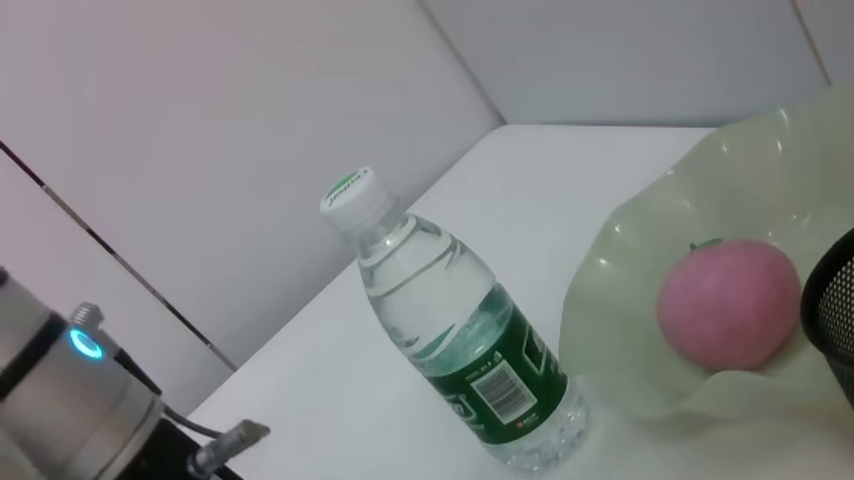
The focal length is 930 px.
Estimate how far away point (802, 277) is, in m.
0.472
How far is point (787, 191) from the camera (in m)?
0.504
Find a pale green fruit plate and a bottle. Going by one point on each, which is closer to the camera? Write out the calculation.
Pale green fruit plate: pixel (788, 177), depth: about 50.2 cm
Bottle: pixel (442, 306), depth: about 43.7 cm
Comparison: 43.7 < 50.2
Closer: bottle
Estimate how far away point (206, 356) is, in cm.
87.1
